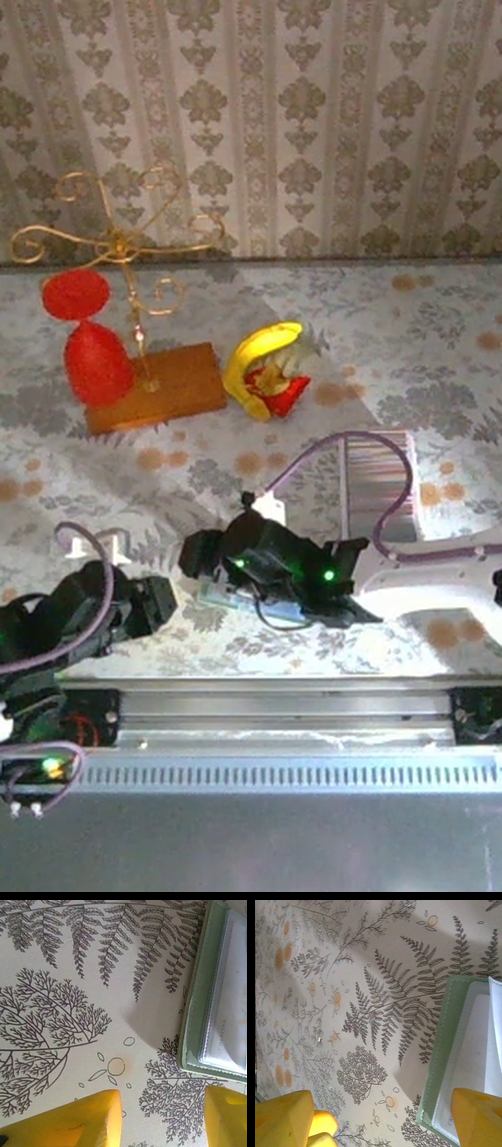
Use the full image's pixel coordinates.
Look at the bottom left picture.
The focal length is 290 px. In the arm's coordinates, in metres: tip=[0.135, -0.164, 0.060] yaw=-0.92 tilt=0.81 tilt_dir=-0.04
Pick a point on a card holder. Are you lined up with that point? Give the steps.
Card holder: pixel (203, 1003)
Spot straight below the gripper: (103, 1082)
Error right in the image ≈ 0.061 m
Error up in the image ≈ 0.040 m
Image right, in the arm's axes = (cos(yaw), sin(yaw)) = (cos(-0.92), sin(-0.92)) = (0.606, -0.796)
Image up, in the arm's axes = (-sin(yaw), cos(yaw)) = (0.796, 0.606)
Move = error right * image right + error up * image up = 0.061 * (0.606, -0.796) + 0.040 * (0.796, 0.606) = (0.069, -0.024) m
Target = tip + move = (0.135, -0.164) + (0.069, -0.024) = (0.204, -0.188) m
Length of the move = sqrt(0.069^2 + (-0.024)^2) = 0.073 m
Lined up (within 0.02 m)? 0.073 >= 0.02, so no
